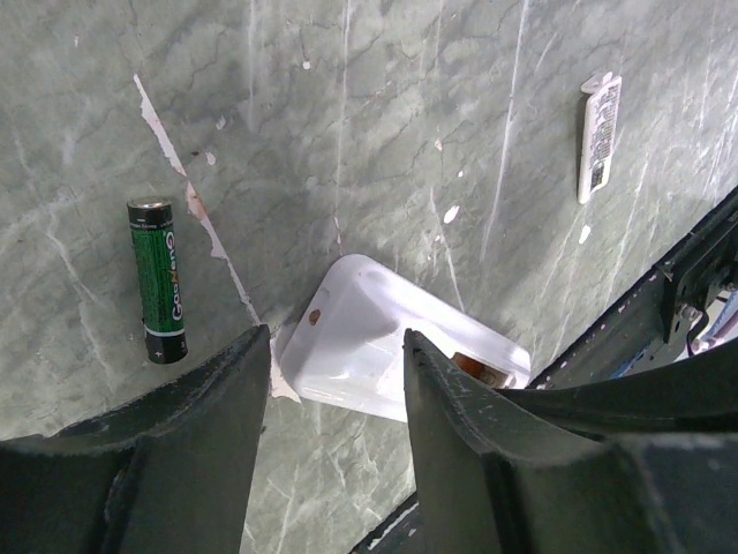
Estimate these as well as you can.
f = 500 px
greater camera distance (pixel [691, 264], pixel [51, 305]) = pixel [691, 264]
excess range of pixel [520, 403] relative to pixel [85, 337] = 5.8 cm
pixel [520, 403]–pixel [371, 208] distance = 8.9 cm
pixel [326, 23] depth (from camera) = 13.3 cm
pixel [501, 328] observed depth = 24.3 cm
